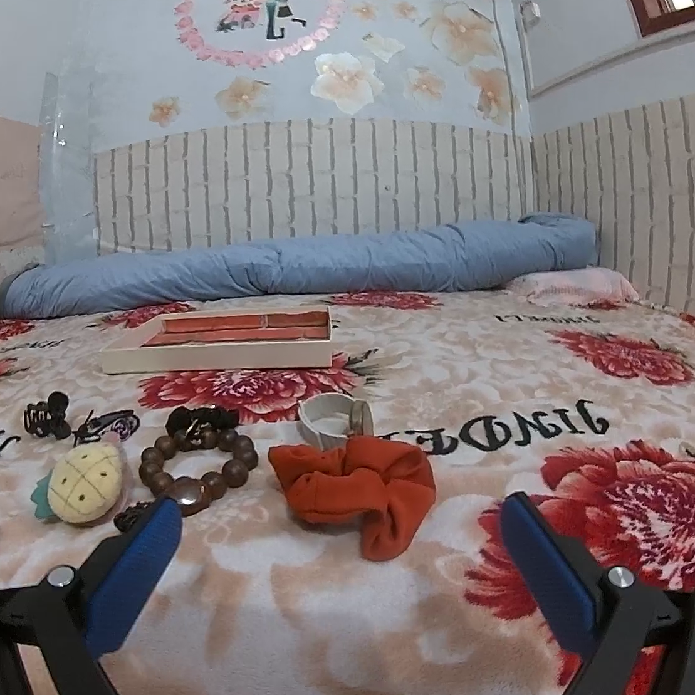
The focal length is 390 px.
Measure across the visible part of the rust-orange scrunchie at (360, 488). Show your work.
True size: about 8.2 cm
Edge pixels: (290, 509), (436, 489)
Size in the image = sqrt((436 - 290)^2 + (509 - 489)^2) = 147 px
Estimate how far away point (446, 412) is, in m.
0.357
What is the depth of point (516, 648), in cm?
12.1
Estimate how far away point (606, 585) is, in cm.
5.8
